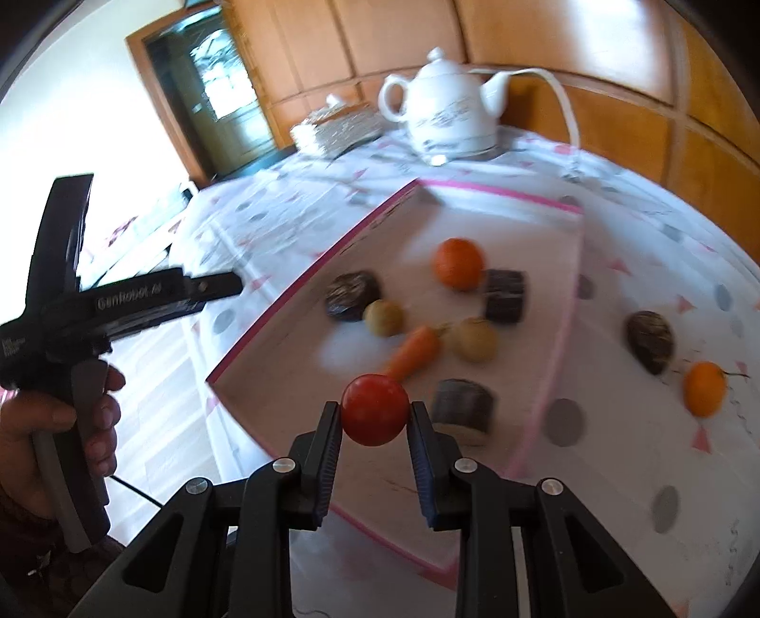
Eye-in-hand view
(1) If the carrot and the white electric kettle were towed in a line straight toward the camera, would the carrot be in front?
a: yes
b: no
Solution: a
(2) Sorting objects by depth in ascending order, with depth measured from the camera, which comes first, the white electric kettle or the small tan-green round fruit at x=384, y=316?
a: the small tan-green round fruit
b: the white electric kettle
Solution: a
